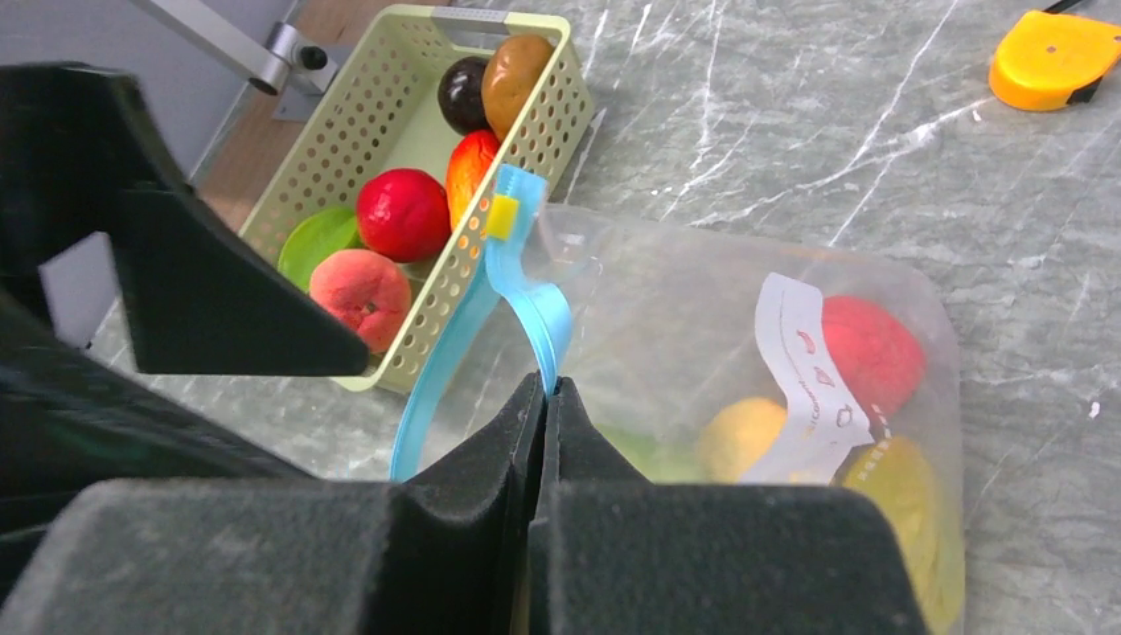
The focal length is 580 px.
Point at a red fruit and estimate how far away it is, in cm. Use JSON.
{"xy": [402, 199], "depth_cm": 42.9}
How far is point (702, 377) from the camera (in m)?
0.36
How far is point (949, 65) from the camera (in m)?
0.38
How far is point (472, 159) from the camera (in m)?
0.44
